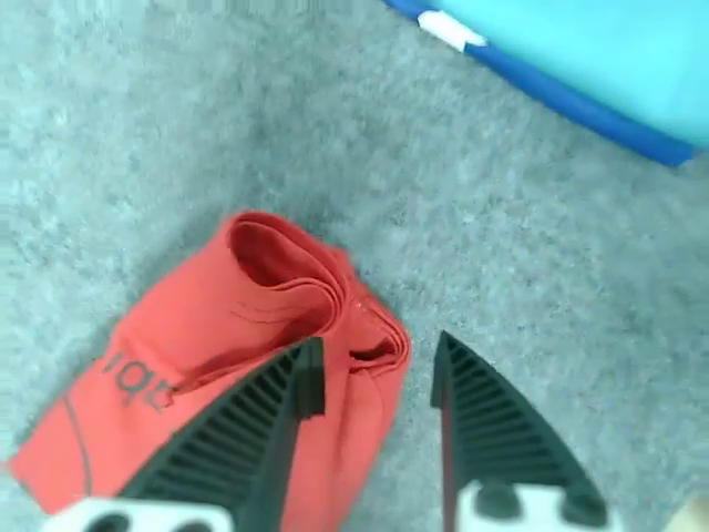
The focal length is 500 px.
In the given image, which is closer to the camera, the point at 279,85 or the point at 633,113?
the point at 633,113

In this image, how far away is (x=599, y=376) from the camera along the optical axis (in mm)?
211

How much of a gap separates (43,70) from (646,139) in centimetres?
26.0

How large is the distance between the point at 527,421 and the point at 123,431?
0.563 feet

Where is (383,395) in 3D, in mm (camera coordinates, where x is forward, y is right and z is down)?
(198, 12, 51)

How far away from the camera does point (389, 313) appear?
21.7 centimetres

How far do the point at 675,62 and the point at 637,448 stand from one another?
0.497 ft

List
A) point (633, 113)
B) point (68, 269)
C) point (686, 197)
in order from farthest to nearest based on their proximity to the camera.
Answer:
point (68, 269), point (686, 197), point (633, 113)

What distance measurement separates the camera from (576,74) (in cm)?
18.4

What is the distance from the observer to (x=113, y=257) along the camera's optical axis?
228mm

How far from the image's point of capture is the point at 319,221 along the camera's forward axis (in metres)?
0.219

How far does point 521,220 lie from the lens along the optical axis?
0.213m

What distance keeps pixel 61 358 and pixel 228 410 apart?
17.0 cm

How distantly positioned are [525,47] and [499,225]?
0.069 metres

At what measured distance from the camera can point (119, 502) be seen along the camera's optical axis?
75mm

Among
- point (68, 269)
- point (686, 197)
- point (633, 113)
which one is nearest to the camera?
point (633, 113)

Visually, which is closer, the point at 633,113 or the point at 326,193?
the point at 633,113

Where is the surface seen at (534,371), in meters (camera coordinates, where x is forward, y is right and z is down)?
(0.213, 0.077, 0.045)

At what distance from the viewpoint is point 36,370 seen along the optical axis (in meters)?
0.233

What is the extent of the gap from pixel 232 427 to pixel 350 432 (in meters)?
0.108

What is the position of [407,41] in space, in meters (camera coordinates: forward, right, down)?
(0.213, 0.023, -0.095)

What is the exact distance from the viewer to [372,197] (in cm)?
21.7

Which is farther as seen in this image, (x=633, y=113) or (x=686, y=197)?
(x=686, y=197)
